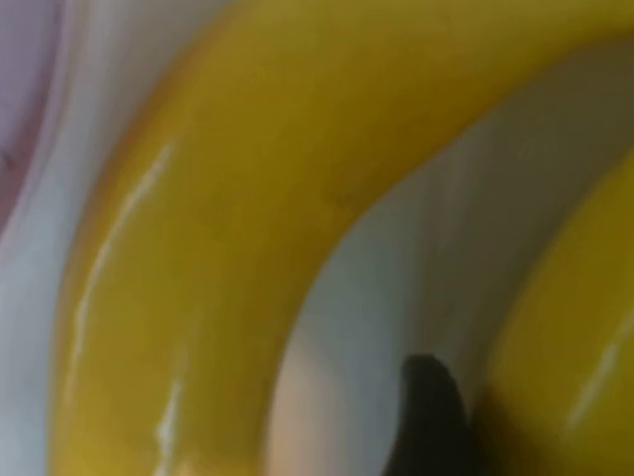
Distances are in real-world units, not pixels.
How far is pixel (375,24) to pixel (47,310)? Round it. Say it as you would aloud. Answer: Eight centimetres.
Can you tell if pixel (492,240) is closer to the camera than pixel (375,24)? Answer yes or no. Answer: No.
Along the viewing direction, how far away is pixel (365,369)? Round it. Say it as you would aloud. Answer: Thirteen centimetres.
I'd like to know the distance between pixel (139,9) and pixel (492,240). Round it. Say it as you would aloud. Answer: Seven centimetres.
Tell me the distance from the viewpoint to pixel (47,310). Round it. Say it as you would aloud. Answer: Fourteen centimetres.
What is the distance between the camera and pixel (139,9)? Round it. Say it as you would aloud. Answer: Twelve centimetres.
